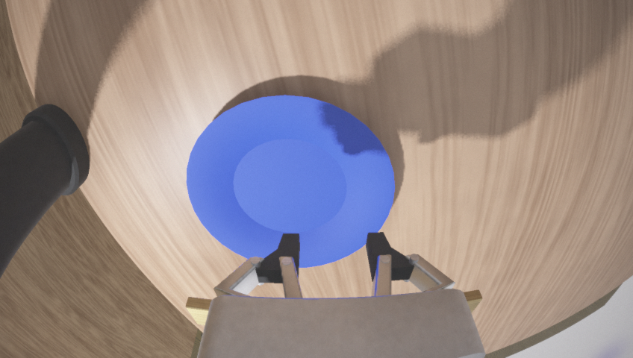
Say whether point [31, 168] sits closer to the lens than point [159, 218] does. (yes/no)
Answer:
Yes
Looking at this photo, what's the depth of the plate near [290, 179]?
Answer:
20.1 centimeters
Point [597, 51] is it farther from camera than point [579, 136]? (yes/no)
Answer:
No
Work out how far point [231, 67] is from the camera's viewpoint.
Answer:
15.9 centimeters
What's the as-the-crow-flies distance from point [597, 51] to point [431, 116]?
Answer:
18.8 centimeters
distance camera point [431, 116]
Answer:
17.8 centimeters
Estimate the true distance between point [228, 85] and the plate near [290, 179].
Answer:
8.0 centimeters
